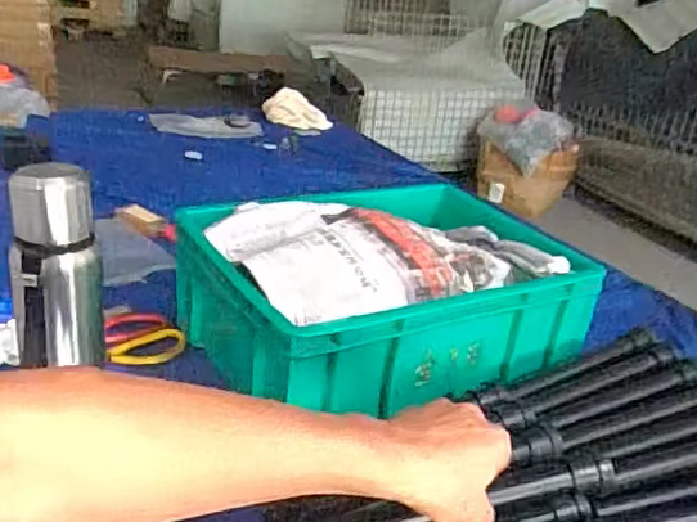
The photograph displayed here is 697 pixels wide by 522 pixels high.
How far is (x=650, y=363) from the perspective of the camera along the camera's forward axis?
78.8cm

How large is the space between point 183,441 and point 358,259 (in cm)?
38.2

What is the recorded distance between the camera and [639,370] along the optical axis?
776 mm

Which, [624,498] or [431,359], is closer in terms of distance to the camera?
[624,498]

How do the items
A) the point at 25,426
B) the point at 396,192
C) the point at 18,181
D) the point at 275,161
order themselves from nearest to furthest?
the point at 25,426 → the point at 18,181 → the point at 396,192 → the point at 275,161

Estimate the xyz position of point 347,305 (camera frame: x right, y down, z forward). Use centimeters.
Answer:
(-0.1, 4.3, 69.1)

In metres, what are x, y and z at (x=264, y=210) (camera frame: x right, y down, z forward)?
(-0.096, -0.058, 0.815)

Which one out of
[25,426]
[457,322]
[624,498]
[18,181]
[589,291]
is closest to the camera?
[25,426]

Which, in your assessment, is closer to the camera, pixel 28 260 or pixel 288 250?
pixel 28 260

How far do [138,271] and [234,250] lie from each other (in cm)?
22.4

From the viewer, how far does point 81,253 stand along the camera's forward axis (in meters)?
0.593

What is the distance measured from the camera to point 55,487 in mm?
334

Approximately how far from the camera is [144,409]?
0.365 metres

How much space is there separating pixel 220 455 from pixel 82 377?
0.085 meters

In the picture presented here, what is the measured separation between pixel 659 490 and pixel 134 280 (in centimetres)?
66.1

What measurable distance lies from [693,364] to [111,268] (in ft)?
2.375

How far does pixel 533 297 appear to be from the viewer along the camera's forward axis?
0.731 m

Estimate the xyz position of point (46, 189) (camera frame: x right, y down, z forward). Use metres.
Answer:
(-0.240, -0.057, 0.569)

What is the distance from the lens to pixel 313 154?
1.670 meters

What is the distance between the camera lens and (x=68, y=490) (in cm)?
33.8

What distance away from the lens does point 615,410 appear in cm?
71.7

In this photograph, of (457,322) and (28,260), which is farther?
(457,322)

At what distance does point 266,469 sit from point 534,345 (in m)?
0.459
